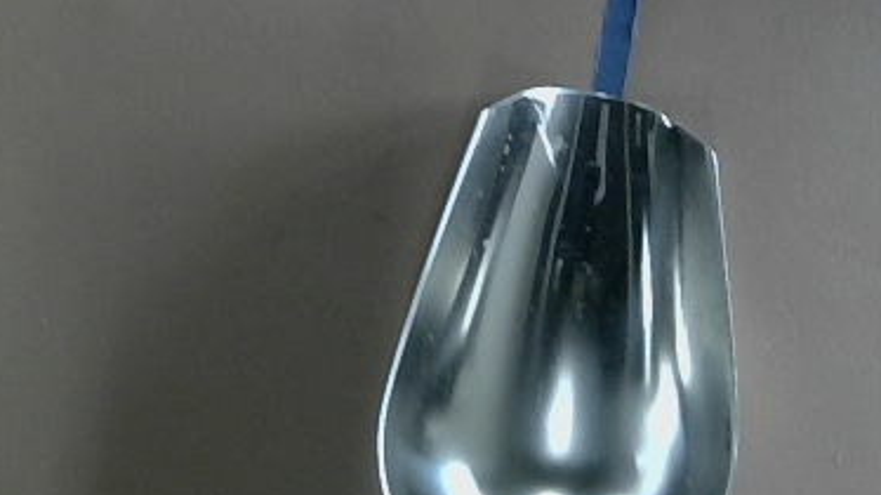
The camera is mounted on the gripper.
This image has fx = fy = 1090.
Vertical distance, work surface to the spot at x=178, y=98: 0.0 cm
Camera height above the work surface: 33.6 cm
